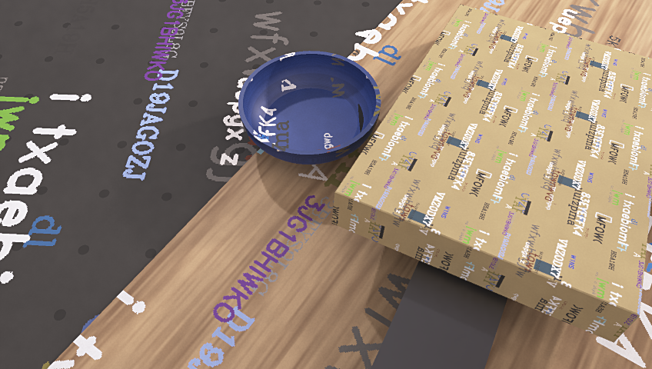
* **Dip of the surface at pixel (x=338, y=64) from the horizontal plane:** 84°
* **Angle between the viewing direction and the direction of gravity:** 35°
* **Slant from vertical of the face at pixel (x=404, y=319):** 90°
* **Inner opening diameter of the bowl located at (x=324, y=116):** 84 mm
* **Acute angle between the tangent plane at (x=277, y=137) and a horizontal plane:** 0°
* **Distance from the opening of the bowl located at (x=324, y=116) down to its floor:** 21 mm
